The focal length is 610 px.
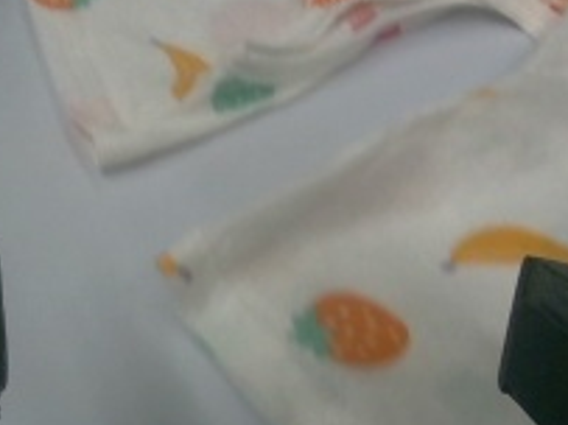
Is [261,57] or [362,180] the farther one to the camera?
[261,57]

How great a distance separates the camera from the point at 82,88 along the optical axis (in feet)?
0.714

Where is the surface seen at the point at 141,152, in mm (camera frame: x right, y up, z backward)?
(-48, 20, -200)

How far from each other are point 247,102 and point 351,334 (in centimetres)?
9.3

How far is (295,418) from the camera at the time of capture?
0.150 meters

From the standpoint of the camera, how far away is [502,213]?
18.6cm

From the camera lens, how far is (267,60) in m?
0.222

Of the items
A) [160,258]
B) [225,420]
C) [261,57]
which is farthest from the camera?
[261,57]

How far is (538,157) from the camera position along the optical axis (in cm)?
19.4

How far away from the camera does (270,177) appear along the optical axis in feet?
0.647

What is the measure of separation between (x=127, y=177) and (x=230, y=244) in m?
0.043

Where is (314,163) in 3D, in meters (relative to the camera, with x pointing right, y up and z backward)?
(0.009, 0.016, -0.201)

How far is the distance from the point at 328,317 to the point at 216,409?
0.129ft

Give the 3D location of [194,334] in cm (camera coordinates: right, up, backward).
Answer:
(-2.4, -3.3, -16.2)

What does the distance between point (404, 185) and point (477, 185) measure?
0.068 feet

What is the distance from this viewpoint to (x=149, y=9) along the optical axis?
24.6 cm

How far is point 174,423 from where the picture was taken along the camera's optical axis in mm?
147

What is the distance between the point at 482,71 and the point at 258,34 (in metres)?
0.081

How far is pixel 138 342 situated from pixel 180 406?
22 millimetres

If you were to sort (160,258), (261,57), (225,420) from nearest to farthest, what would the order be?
(225,420) < (160,258) < (261,57)

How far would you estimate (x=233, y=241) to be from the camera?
0.593 feet

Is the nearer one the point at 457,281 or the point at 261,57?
the point at 457,281
